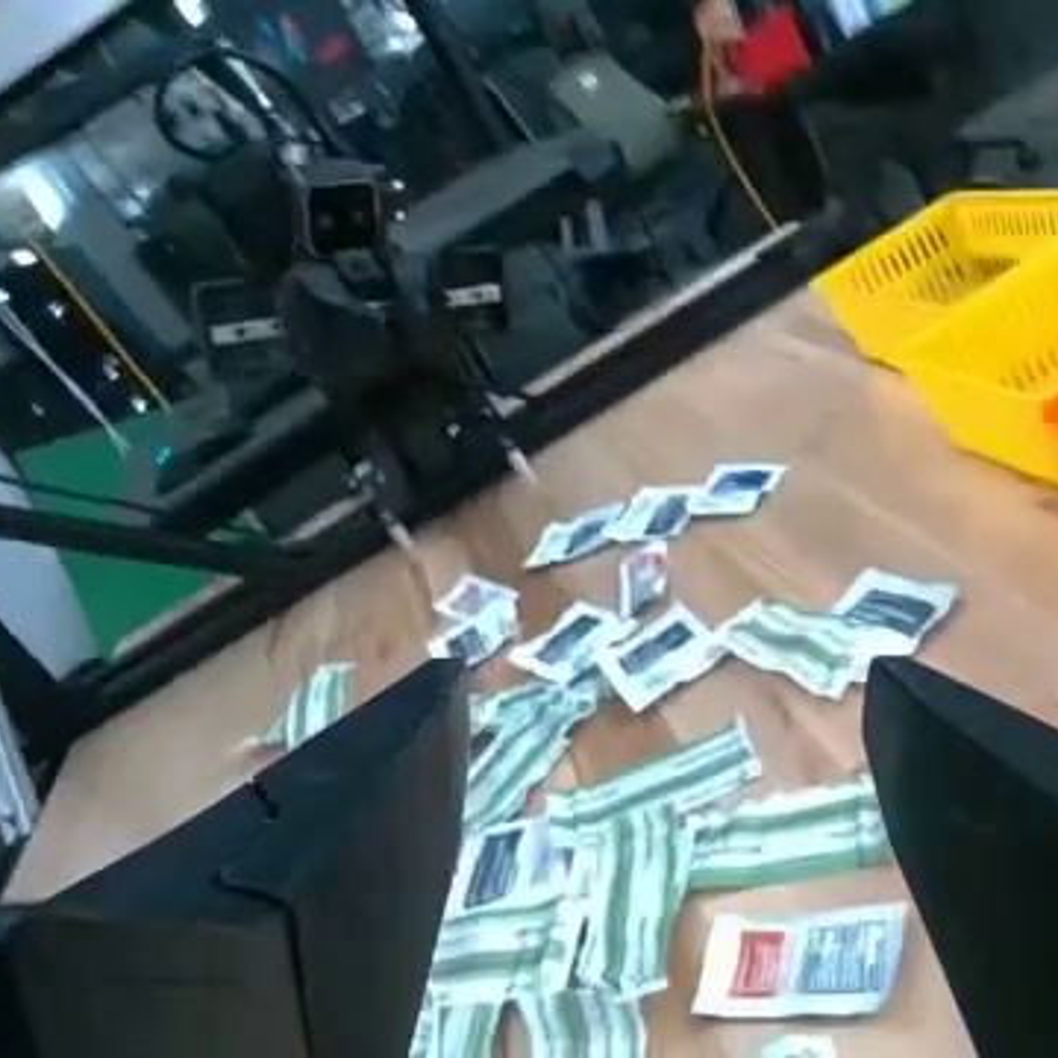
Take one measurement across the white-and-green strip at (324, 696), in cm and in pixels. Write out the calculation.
True span: about 6.6 cm
Edge pixels: (280, 746), (353, 665)
Apparent span = sqrt((353 - 280)^2 + (746 - 665)^2) = 109 px
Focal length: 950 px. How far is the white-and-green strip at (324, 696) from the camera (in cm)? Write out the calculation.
Distance from the camera = focal length * true span / apparent span = 950 * 6.6 / 109 = 57.5 cm
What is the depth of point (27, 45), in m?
2.971
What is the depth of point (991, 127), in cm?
319.1
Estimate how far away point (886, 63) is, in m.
3.012
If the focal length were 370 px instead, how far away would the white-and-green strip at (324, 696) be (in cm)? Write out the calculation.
Distance from the camera = focal length * true span / apparent span = 370 * 6.6 / 109 = 22.4 cm
